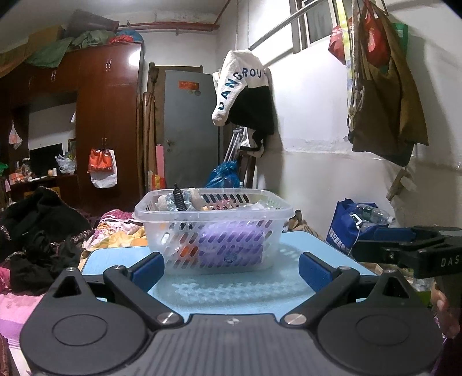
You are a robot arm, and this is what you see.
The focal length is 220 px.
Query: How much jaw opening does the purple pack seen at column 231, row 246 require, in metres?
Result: about 0.115 metres
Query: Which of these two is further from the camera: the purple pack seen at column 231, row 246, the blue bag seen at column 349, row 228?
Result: the blue bag
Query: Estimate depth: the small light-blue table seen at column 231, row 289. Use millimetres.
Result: about 346 millimetres
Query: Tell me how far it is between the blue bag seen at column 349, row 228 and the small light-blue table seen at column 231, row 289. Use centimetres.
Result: about 60.8 centimetres
